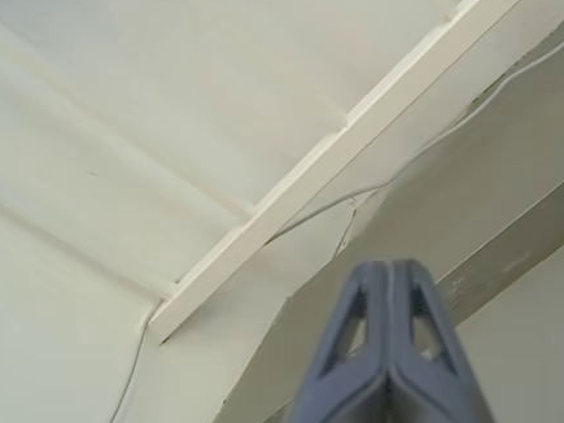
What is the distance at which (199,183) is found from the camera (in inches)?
34.78

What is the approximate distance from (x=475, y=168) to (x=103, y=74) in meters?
0.614

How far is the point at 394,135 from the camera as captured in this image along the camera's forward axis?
105.2 centimetres

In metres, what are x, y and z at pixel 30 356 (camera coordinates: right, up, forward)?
(-0.357, -0.209, 0.951)

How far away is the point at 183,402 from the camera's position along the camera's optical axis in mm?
1045

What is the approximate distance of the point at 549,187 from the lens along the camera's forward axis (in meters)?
0.711

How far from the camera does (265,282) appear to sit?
1.121 meters

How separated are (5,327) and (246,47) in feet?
1.728

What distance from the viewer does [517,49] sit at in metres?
0.957

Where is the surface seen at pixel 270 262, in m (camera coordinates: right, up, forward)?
(-0.018, -0.091, 1.118)

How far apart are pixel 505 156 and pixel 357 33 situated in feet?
1.098

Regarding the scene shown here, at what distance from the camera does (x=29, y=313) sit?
0.956 m

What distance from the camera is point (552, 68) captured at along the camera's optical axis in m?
0.856

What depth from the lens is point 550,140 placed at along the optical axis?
0.763 metres

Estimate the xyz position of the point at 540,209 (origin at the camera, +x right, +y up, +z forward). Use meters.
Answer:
(0.305, 0.002, 0.717)

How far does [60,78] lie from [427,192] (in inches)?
20.46

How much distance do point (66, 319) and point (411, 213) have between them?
536mm
